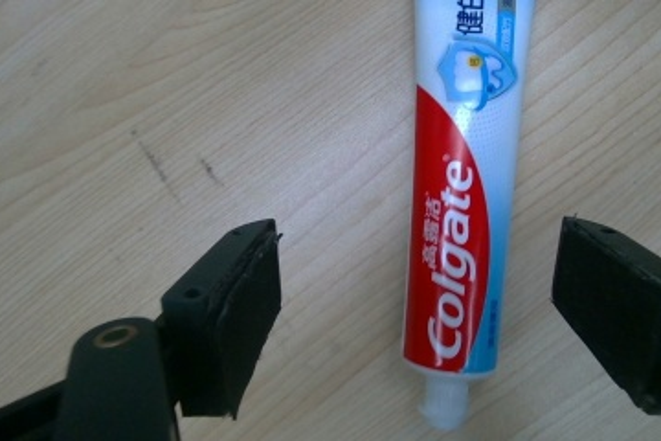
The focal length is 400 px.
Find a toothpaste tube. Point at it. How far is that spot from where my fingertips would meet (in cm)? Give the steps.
Where the fingertips would meet: at (410, 247), depth ≈ 11.4 cm
Toothpaste tube: at (472, 32), depth ≈ 15.5 cm
Forward = object depth − fingertip depth = 15.5 − 11.4 = 4.1 cm
Right of the fingertips ≈ 2.8 cm
Down from the fingertips ≈ -8.1 cm
Distance = √(forward² + right² + down²) = √(4.1² + 2.8² + (-8.1)²) = 9.5 cm
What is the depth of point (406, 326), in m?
0.16
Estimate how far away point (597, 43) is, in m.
0.17
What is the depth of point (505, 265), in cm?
16.0
